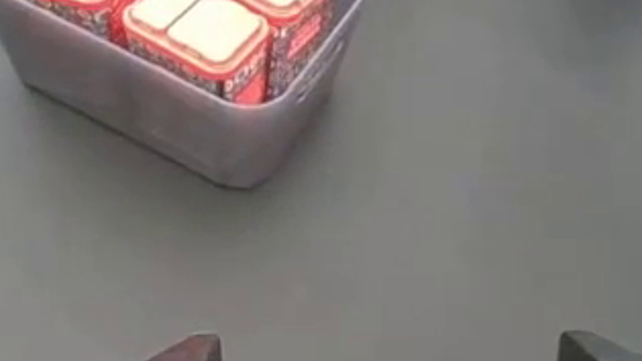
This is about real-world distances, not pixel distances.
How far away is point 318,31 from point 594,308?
0.227 m

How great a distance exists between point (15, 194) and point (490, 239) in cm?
27.4

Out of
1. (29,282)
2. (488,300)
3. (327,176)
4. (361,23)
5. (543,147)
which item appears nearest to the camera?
(29,282)

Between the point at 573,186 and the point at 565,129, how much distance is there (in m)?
0.048

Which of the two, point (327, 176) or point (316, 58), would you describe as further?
point (327, 176)

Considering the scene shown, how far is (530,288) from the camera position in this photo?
0.377 metres

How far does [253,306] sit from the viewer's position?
348 millimetres

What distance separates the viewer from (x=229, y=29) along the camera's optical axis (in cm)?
34.1

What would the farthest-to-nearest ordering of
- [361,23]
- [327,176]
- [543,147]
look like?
[361,23], [543,147], [327,176]

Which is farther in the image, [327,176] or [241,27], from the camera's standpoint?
[327,176]

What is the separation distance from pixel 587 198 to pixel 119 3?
11.93 inches

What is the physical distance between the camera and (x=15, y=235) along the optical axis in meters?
0.353

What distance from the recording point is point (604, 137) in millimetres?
455

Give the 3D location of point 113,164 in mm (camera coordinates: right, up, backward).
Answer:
(-121, 9, -389)

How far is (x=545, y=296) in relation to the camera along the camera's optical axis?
1.230 ft

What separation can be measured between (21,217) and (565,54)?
388 millimetres

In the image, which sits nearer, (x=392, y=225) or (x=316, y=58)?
(x=316, y=58)

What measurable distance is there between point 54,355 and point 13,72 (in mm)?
192

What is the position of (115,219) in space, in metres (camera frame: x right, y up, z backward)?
(-0.114, -0.022, -0.368)

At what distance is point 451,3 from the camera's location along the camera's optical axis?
51.5cm

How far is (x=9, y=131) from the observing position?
0.392 meters

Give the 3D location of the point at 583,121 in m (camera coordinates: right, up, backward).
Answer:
(0.182, 0.040, -0.462)

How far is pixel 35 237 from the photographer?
0.354 metres
